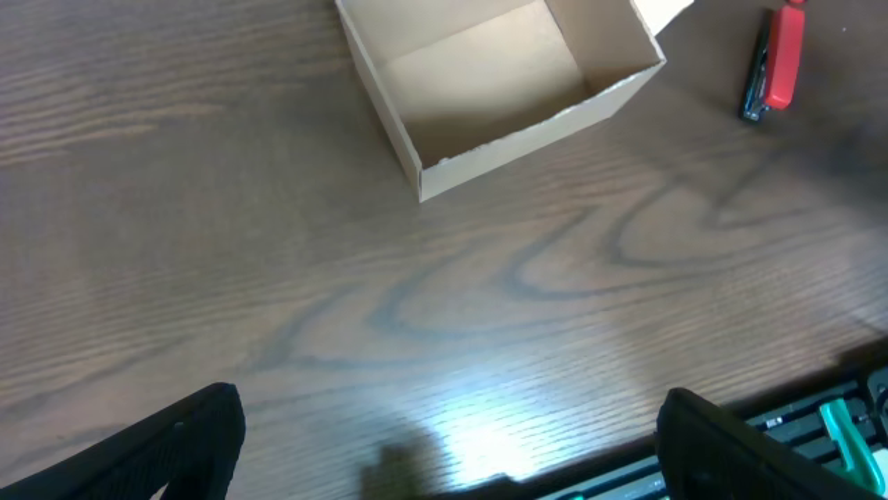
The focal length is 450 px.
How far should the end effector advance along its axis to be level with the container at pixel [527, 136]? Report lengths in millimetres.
264
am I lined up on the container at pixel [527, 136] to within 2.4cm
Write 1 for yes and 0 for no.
0
